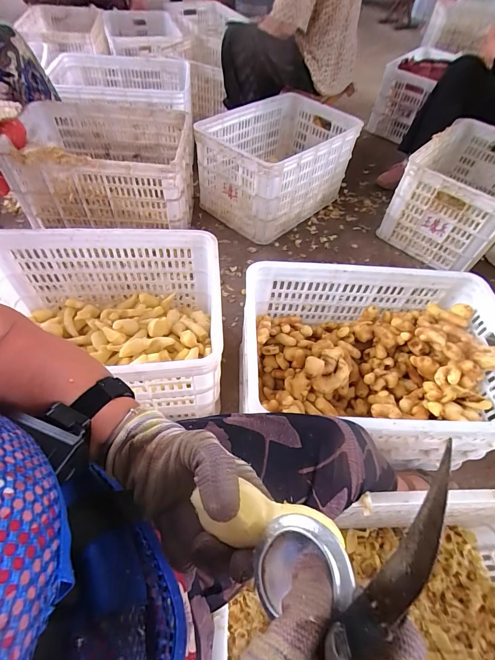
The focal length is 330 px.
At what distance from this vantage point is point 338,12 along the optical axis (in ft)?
3.836

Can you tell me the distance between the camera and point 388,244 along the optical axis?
1233 millimetres

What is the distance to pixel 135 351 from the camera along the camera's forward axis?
2.449 feet

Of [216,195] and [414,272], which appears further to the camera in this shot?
[216,195]

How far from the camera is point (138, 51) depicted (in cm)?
134.2

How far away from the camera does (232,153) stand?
3.298ft

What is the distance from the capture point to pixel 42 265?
76.4cm

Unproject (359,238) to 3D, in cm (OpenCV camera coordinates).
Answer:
(42.3, -34.6, 124.2)

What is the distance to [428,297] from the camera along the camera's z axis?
779 millimetres

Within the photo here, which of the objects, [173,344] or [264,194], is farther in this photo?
[264,194]

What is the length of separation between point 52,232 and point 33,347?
20.24 inches

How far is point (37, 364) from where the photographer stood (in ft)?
0.902

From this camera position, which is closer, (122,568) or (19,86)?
(122,568)

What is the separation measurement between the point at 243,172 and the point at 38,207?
0.611m

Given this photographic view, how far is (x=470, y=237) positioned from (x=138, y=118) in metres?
1.114

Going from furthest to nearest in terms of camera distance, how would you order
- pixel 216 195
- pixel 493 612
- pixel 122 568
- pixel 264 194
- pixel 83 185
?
1. pixel 216 195
2. pixel 264 194
3. pixel 83 185
4. pixel 493 612
5. pixel 122 568

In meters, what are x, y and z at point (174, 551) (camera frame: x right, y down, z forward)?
(-0.053, 0.160, 0.238)

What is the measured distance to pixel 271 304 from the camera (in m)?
0.798

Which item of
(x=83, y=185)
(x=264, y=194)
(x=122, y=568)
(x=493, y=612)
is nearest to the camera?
(x=122, y=568)

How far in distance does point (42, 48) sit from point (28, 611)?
5.516 feet

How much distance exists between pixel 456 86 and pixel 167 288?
50.09 inches

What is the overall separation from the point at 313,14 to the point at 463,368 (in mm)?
1374

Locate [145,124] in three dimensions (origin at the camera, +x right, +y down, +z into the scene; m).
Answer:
(-0.331, -0.670, 1.075)
